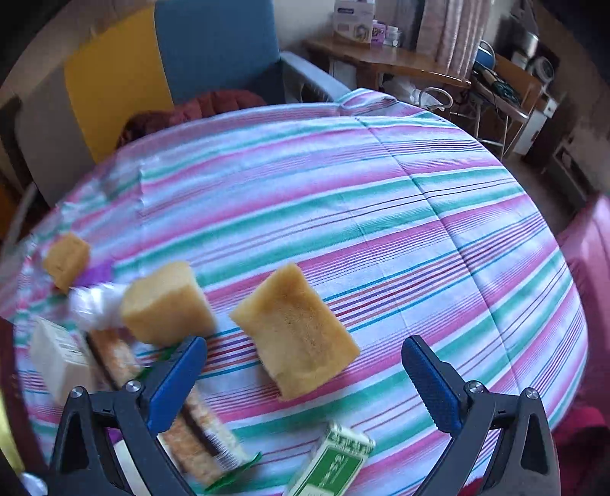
**Question:** What depth would a depth sensor at the camera report for pixel 445,128?
**Answer:** roughly 32.3 centimeters

**Question:** Estimate the distance between the camera and pixel 228,161.
**Answer:** roughly 26.4 centimeters

**Question:** Of the two, pixel 469,157 and pixel 439,295, which is closest to the camera?
**Answer:** pixel 439,295

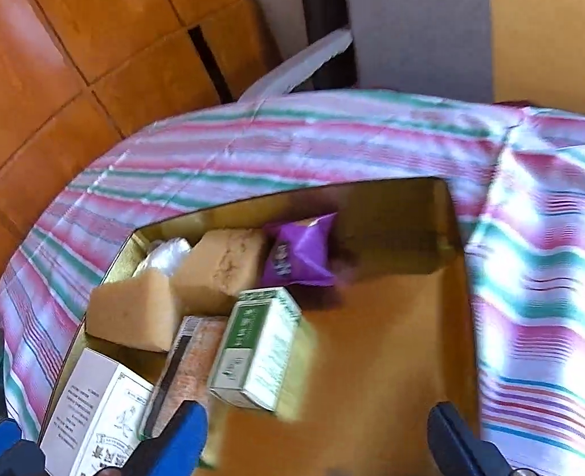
**Question:** What depth would a depth sensor at the camera report for pixel 15,273?
**Answer:** roughly 53.4 centimeters

**Question:** Estimate the distance between the camera and pixel 70,467.
**Answer:** roughly 14.8 centimeters

**Question:** Of the two, pixel 478,287 and pixel 166,57, which is closest to the camera?
**Answer:** pixel 478,287

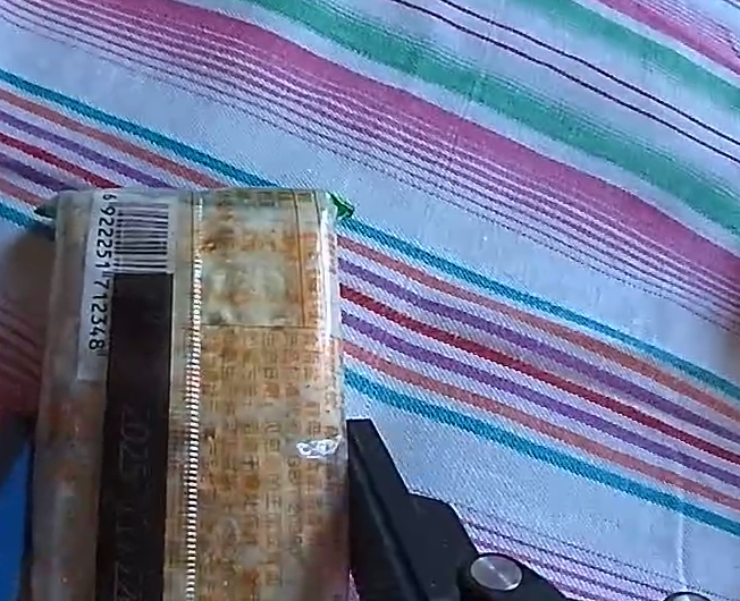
**Question:** What depth would a depth sensor at the camera report for pixel 5,343?
**Answer:** roughly 11.6 centimeters

**Question:** Estimate the distance between the camera and pixel 284,426.
**Answer:** roughly 10.2 centimeters

**Question:** Of the two, pixel 627,447 and pixel 614,191, which is closest to the camera?
**Answer:** pixel 627,447

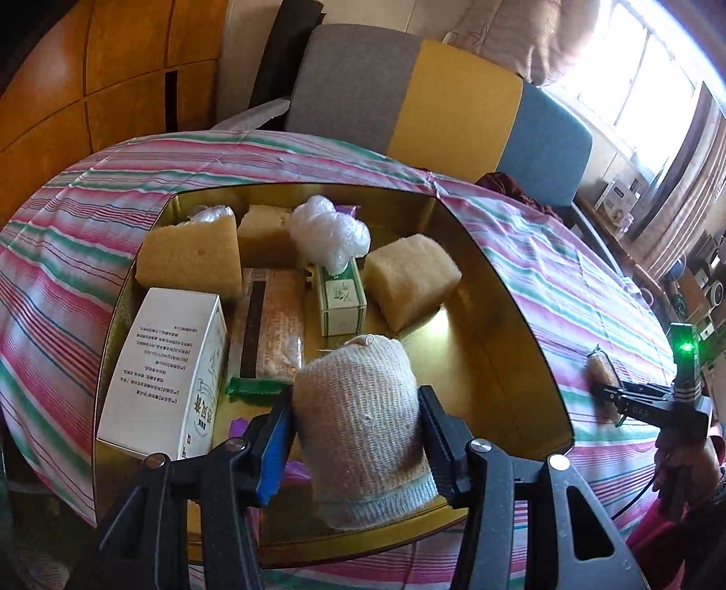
**Question:** What depth would a depth sensor at the camera report for pixel 347,218?
**Answer:** roughly 17.5 centimeters

**Question:** Estimate the distance between the camera and pixel 589,238.
**Answer:** roughly 69.8 centimeters

**Question:** Of the two, pixel 360,387 and pixel 136,276, which is closest to the camera?
**Answer:** pixel 360,387

